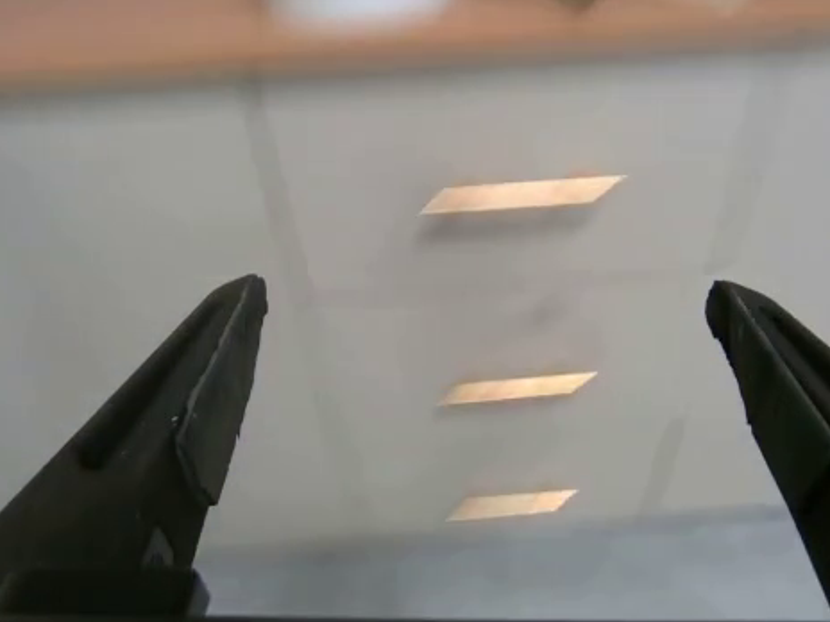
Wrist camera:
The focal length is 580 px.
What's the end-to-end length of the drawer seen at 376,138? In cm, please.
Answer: 39.4
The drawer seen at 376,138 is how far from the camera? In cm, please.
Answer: 47.4
